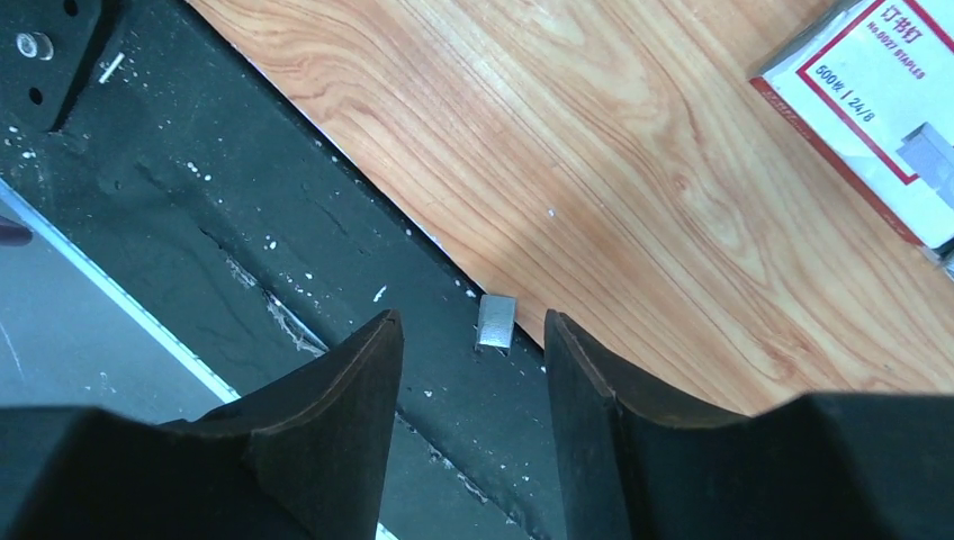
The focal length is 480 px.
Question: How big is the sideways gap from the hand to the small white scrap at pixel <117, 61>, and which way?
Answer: left by 12.8 centimeters

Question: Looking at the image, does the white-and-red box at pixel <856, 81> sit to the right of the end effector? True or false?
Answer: true

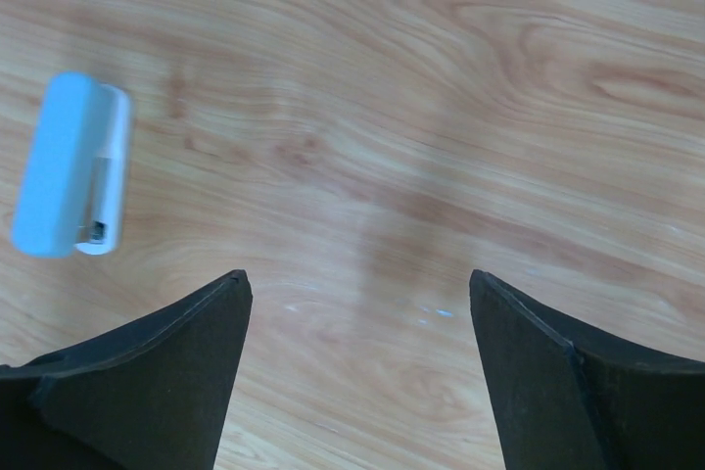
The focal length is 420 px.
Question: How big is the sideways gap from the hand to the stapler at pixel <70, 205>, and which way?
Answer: left by 15.5 centimeters

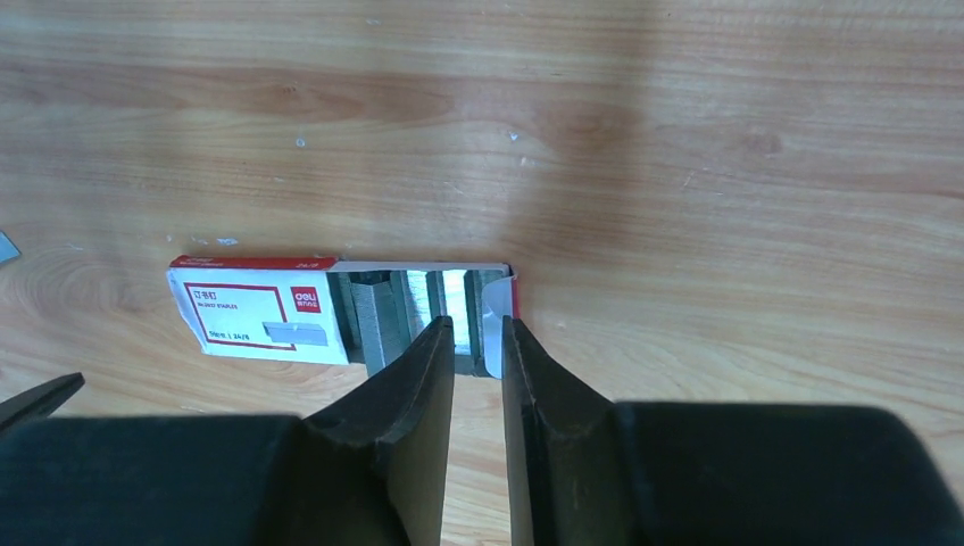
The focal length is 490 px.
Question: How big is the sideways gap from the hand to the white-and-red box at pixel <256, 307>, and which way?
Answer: left by 7.3 centimeters

